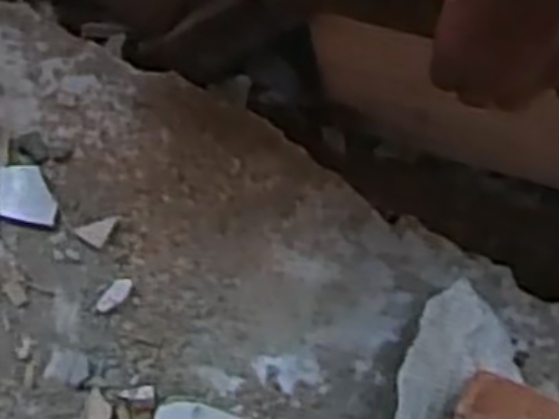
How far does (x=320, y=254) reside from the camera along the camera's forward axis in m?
0.683

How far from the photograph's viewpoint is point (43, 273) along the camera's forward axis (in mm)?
650

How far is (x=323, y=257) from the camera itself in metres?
0.683

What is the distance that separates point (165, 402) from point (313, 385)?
0.094 m

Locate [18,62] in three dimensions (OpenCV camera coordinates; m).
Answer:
(-0.185, -0.104, 0.705)

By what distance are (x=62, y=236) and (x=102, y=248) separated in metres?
0.028

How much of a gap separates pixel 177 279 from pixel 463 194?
22.9cm

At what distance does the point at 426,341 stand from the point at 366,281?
0.259ft

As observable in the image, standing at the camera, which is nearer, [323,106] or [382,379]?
[382,379]

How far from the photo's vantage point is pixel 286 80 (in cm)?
76.5

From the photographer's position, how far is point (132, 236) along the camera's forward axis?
667mm

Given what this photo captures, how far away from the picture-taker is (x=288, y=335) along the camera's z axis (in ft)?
2.174

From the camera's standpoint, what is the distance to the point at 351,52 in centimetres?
64.8

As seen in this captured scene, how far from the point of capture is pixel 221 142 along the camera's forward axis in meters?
0.706

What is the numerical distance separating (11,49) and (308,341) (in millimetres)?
293

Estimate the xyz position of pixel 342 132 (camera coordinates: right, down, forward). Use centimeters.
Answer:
(4.6, -5.7, 75.8)

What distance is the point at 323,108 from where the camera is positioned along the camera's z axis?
762 mm

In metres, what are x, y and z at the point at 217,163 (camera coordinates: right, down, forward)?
(-0.043, -0.032, 0.698)

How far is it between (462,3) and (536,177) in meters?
0.254
